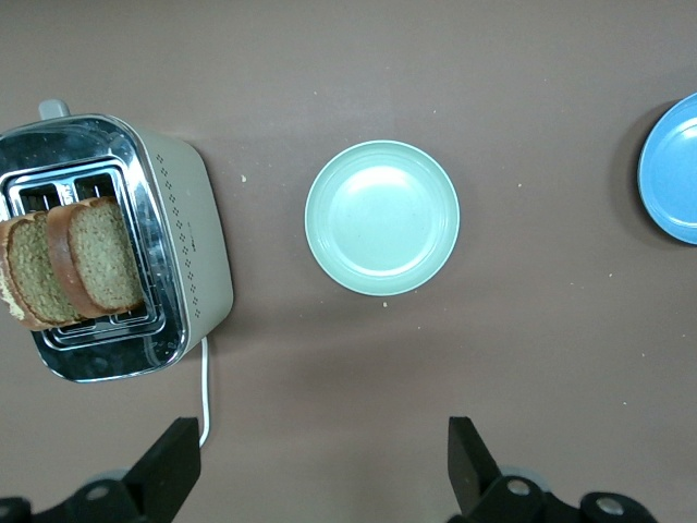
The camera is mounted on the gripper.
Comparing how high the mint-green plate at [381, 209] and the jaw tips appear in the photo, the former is higher.
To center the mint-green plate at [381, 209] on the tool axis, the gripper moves 5 centimeters to the right and 10 centimeters up.
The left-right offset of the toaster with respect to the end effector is 25 centimeters to the left.
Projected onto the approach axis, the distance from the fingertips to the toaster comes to 22 centimeters.
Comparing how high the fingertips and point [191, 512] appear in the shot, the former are higher.
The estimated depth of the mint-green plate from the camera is 55 centimeters.
